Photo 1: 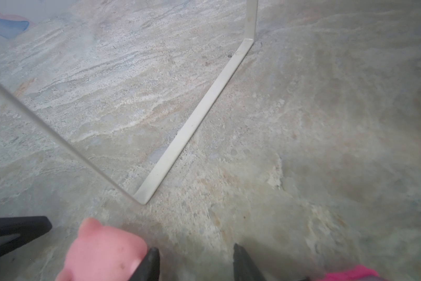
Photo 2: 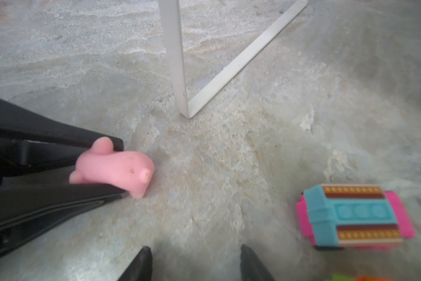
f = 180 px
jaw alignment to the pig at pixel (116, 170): 0.040 metres to the left; 0.040 metres up
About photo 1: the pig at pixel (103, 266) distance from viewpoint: 0.085 metres
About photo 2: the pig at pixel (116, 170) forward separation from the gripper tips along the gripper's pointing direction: 0.018 metres
